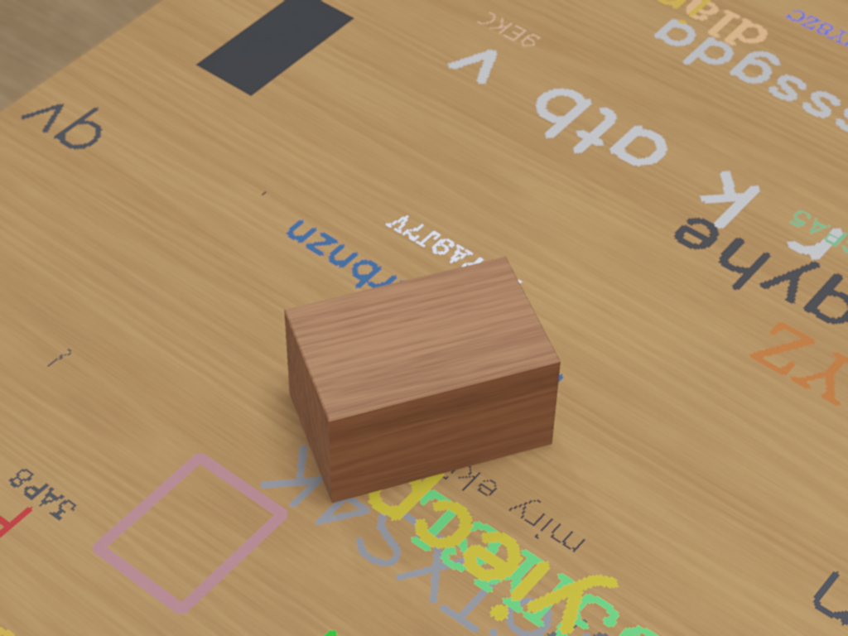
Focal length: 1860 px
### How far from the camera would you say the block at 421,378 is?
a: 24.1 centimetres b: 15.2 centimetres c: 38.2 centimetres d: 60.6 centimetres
c: 38.2 centimetres

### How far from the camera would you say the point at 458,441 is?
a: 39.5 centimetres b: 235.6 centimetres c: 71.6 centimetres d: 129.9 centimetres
a: 39.5 centimetres

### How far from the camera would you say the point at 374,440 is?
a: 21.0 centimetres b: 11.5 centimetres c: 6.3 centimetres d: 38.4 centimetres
d: 38.4 centimetres

